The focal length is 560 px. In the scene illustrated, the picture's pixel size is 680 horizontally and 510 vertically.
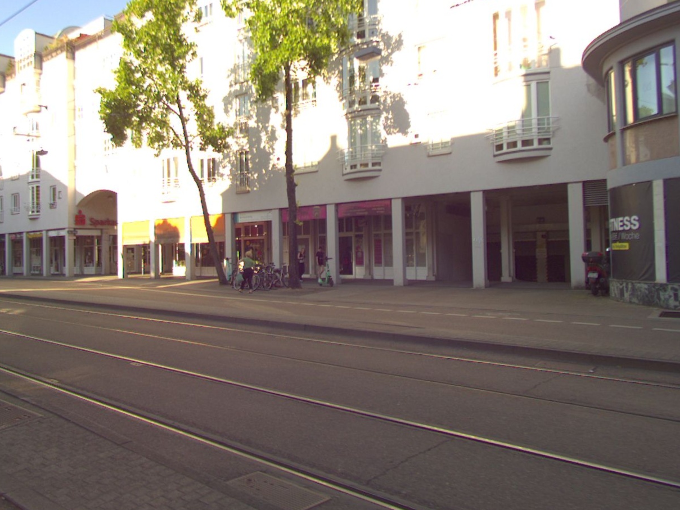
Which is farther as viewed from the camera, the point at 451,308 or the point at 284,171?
the point at 284,171

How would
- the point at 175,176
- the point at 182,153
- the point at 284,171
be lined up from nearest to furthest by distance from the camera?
the point at 284,171
the point at 182,153
the point at 175,176

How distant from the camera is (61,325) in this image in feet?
42.9

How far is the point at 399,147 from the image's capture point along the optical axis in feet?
74.8

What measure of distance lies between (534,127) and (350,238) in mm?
10798

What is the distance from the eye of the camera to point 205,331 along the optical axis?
38.4 feet

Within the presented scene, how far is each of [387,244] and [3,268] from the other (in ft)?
143

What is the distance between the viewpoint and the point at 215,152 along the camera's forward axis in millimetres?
24183

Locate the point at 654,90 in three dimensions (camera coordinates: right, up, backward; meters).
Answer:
(7.53, 3.86, -14.24)

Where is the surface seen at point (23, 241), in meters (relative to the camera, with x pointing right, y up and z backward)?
(-25.06, 1.02, -42.10)

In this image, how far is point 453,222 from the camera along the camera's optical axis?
2675cm

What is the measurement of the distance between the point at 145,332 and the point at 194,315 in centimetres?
230

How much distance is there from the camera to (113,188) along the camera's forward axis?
35.7 meters

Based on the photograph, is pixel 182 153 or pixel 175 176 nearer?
pixel 182 153

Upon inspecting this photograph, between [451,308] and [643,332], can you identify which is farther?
[451,308]

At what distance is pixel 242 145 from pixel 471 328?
19.4 metres

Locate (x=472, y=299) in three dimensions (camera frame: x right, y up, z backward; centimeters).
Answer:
(413, -136, -1834)

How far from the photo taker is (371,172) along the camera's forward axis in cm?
2344

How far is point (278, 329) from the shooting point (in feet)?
36.5

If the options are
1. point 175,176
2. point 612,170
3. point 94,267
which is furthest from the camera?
point 94,267

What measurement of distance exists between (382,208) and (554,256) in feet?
40.2

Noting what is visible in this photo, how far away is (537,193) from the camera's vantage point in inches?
893

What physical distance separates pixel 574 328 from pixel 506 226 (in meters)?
12.5
